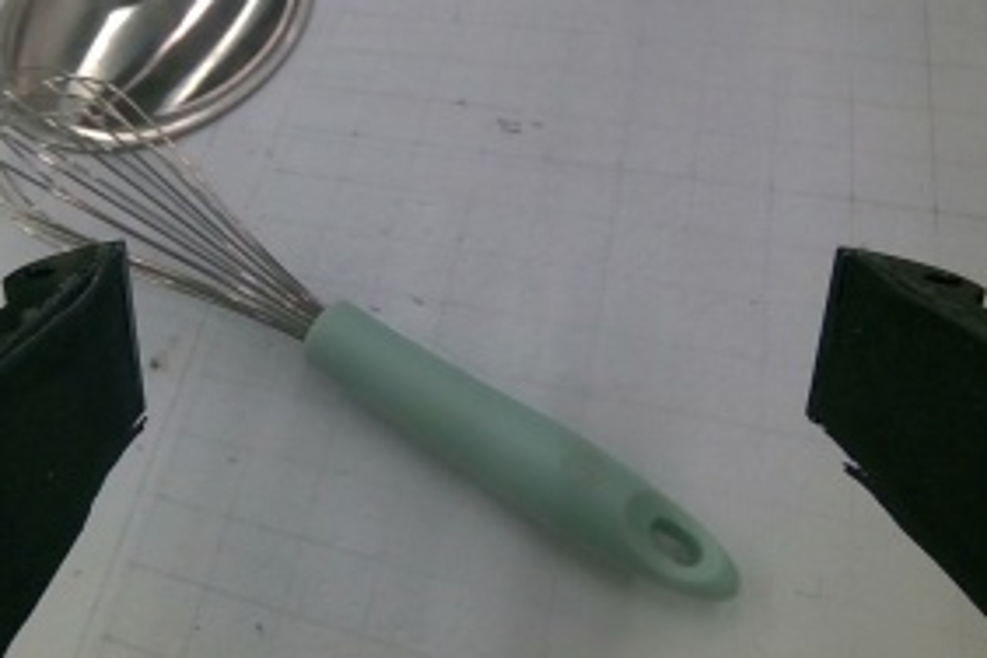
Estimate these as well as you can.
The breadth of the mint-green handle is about 2.5 centimeters.
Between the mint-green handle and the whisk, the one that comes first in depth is the mint-green handle.
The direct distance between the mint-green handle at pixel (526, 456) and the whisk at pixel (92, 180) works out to 19.5 centimeters.
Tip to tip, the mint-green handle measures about 12.6 centimeters.
